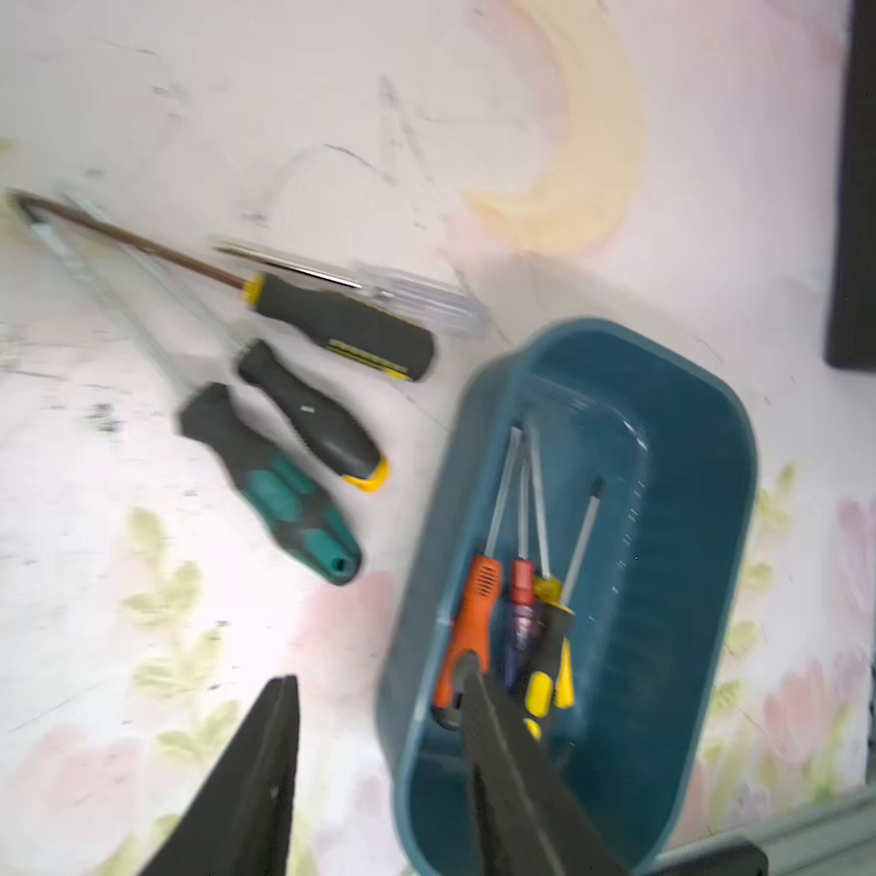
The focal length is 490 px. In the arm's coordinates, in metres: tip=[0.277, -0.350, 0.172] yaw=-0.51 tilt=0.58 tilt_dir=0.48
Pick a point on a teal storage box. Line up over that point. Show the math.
Teal storage box: at (640, 421)
Where the gripper would land: (282, 552)
Offset right in the image ≈ 0.215 m
Offset up in the image ≈ 0.055 m
Image right, in the arm's axes = (cos(yaw), sin(yaw)) = (cos(-0.51), sin(-0.51)) = (0.873, -0.488)
Image up, in the arm's axes = (-sin(yaw), cos(yaw)) = (0.488, 0.873)
Move = offset right * image right + offset up * image up = 0.215 * (0.873, -0.488) + 0.055 * (0.488, 0.873) = (0.215, -0.057) m
Target = tip + move = (0.277, -0.350) + (0.215, -0.057) = (0.492, -0.407) m
Length of the move = sqrt(0.215^2 + (-0.057)^2) = 0.222 m
Lined up to begin with (within 0.02 m)? 0.222 >= 0.02, so no
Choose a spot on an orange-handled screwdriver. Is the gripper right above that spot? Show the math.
Orange-handled screwdriver: at (470, 643)
Where the gripper would land: (282, 552)
Offset right in the image ≈ 0.098 m
Offset up in the image ≈ -0.054 m
Image right, in the arm's axes = (cos(yaw), sin(yaw)) = (cos(-0.51), sin(-0.51)) = (0.873, -0.488)
Image up, in the arm's axes = (-sin(yaw), cos(yaw)) = (0.488, 0.873)
Move = offset right * image right + offset up * image up = 0.098 * (0.873, -0.488) + (-0.054) * (0.488, 0.873) = (0.059, -0.095) m
Target = tip + move = (0.277, -0.350) + (0.059, -0.095) = (0.336, -0.445) m
Length of the move = sqrt(0.059^2 + (-0.095)^2) = 0.112 m
Lined up (within 0.02 m)? 0.112 >= 0.02, so no
